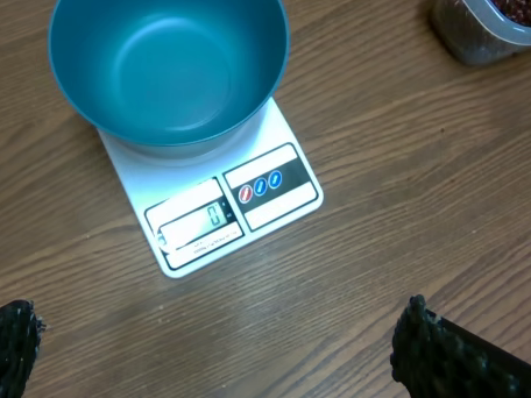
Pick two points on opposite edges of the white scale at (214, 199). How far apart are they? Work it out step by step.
Real span: about 15.1 cm
Opposite edges: (134, 208), (294, 136)
Span in the image = sqrt((294 - 134)^2 + (208 - 136)^2) = 175 px
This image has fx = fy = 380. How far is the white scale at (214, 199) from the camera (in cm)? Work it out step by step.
Distance from the camera = focal length * real span / span in the image = 380 * 15.1 / 175 = 32.8 cm
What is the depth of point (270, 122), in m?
0.335
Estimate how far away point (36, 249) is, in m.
0.321
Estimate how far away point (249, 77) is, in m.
0.318
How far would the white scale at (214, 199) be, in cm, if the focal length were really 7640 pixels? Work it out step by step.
Distance from the camera = focal length * real span / span in the image = 7640 * 15.1 / 175 = 659.2 cm
